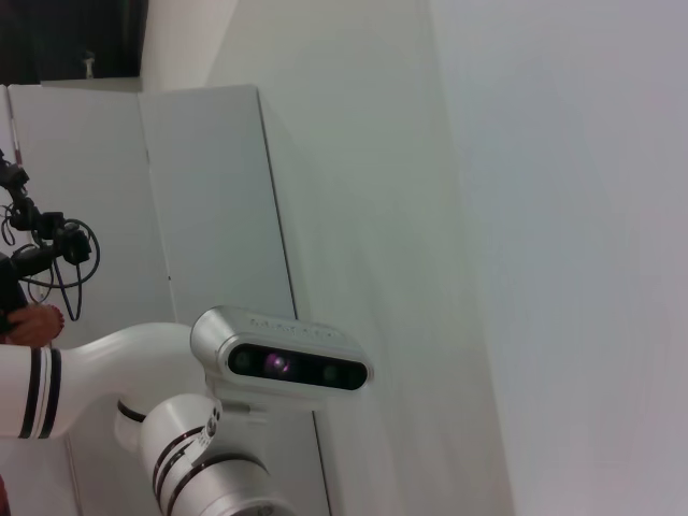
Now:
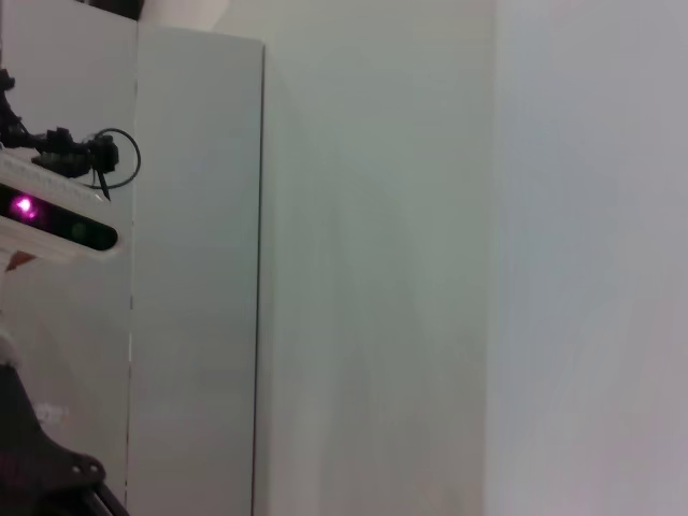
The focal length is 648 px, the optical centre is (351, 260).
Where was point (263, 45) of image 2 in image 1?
[256, 89]
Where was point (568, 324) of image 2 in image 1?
[549, 346]
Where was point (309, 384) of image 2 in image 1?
[357, 401]
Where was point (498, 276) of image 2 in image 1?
[487, 306]
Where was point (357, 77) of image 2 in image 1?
[344, 114]
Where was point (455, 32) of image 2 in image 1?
[420, 67]
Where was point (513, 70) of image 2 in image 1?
[464, 122]
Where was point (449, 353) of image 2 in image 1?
[472, 362]
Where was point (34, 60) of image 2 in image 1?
[53, 153]
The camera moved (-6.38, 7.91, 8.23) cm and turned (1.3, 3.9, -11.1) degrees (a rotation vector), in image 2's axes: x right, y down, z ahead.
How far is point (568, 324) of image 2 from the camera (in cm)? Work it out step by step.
Same point in image 1: (549, 346)
Lens distortion: small
With the camera's turn undone = (549, 346) rotated by (-1.3, -3.9, 11.1) degrees = (481, 391)
Shift in x = 481 − 568 = -87 px
Pixels from centre = 481 − 351 = 130 px
Depth = (focal length × move right − pixels from centre × move ahead) ÷ shift = (648 × (-6.38) − 130 × 8.23) ÷ (-87) = (-4134.24 − 1069.9) ÷ (-87) = -5204.14 ÷ (-87) = 59.8 cm
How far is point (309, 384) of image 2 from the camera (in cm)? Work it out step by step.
Same point in image 1: (357, 401)
Lens distortion: small
With the camera's turn undone = (357, 401) rotated by (-1.3, -3.9, 11.1) degrees = (284, 411)
Shift in y = 411 − 384 = 27 px
Pixels from centre = 411 − 260 = 151 px
Depth = (focal length × move down − pixels from centre × move ahead) ÷ shift = (648 × 7.91 − 151 × 8.23) ÷ 27 = (5125.68 − 1242.73) ÷ 27 = 3882.95 ÷ 27 = 143.8 cm
